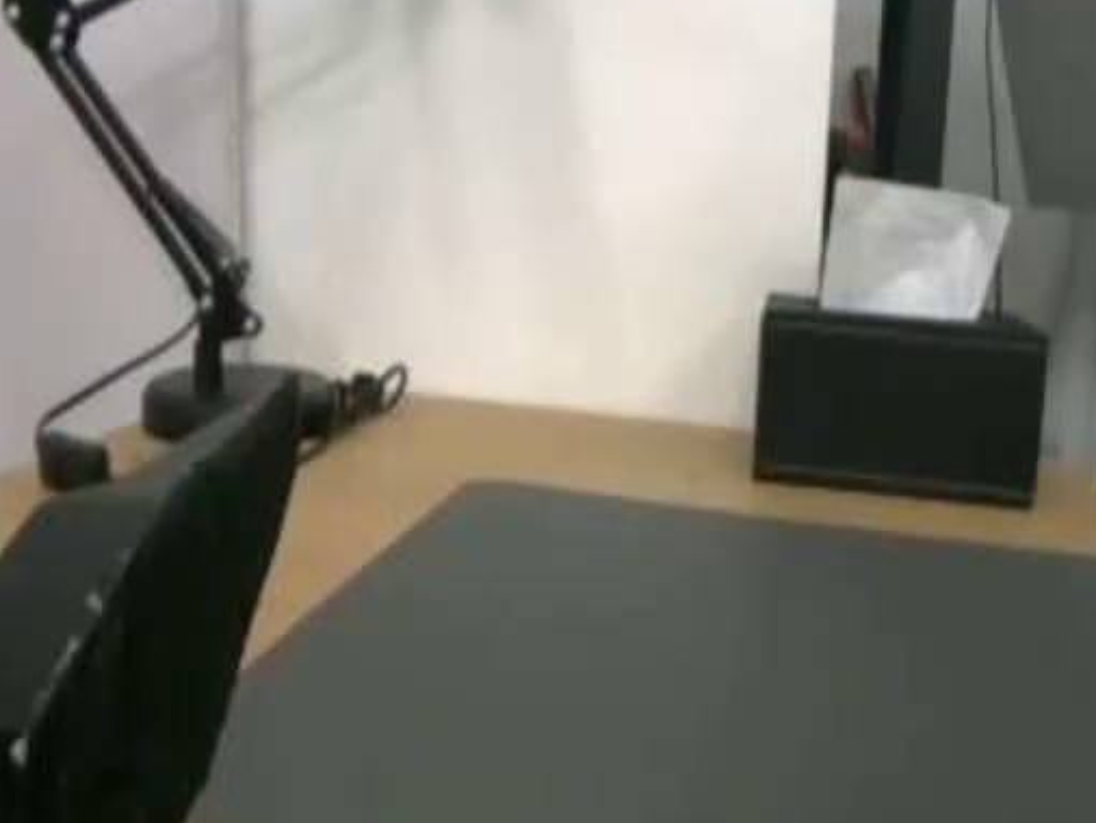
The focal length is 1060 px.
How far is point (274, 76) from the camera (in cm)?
93.2
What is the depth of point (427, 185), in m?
0.921
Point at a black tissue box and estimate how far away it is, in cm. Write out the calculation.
Position in the image: (878, 403)
Endpoints: (759, 386), (1039, 416)
Apparent size = sqrt((1039 - 759)^2 + (416 - 386)^2) = 282 px
Actual size: about 18.9 cm
Distance = focal length * actual size / apparent size = 1060 * 18.9 / 282 = 71.0 cm
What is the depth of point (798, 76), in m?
0.857
